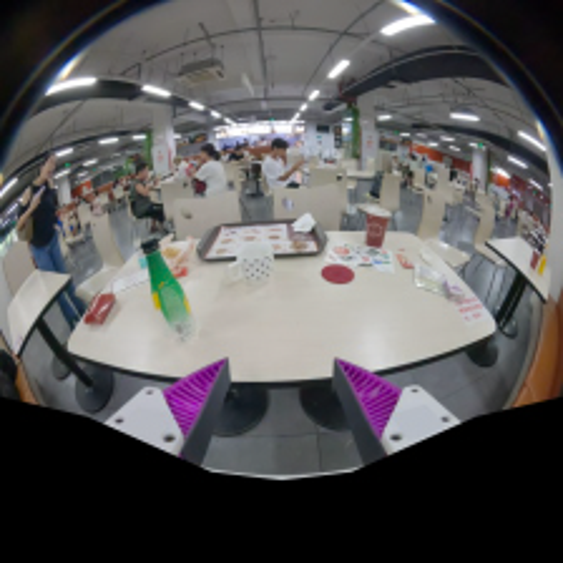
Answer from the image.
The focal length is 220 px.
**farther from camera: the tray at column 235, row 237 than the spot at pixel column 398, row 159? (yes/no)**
no

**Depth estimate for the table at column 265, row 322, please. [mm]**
440 mm

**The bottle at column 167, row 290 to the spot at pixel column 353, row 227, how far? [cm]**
291.8 cm

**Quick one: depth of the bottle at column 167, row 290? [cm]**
32.4 cm

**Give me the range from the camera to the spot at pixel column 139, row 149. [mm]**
5516 mm

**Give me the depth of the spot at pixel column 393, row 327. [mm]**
406 mm

